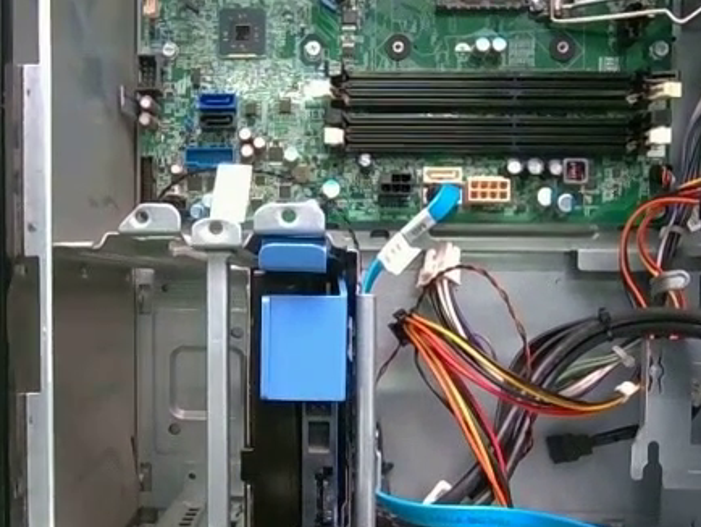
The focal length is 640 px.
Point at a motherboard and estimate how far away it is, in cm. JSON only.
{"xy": [377, 60], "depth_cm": 29.2}
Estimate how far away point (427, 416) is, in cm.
31.0
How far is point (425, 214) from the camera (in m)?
0.244
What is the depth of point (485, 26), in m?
0.290
